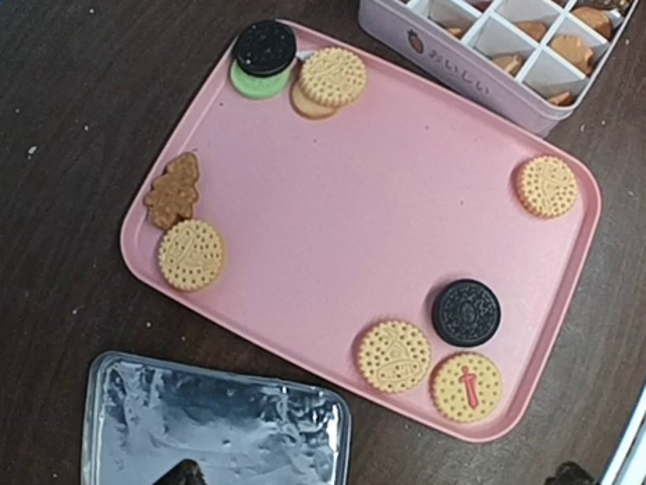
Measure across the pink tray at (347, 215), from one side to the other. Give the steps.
True span ≈ 22.2 cm
Edge pixels: (299, 365), (438, 87)
Span in the image = √((438 - 299)² + (365 - 87)²) = 311 px
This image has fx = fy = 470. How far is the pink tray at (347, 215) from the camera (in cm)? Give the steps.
Depth = focal length · true span / span in the image = 470 · 22.2 / 311 = 33.5 cm
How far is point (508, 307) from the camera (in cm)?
31.8
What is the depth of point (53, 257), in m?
0.300
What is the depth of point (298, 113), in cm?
32.8
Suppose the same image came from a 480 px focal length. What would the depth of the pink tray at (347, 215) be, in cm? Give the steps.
Depth = focal length · true span / span in the image = 480 · 22.2 / 311 = 34.3 cm
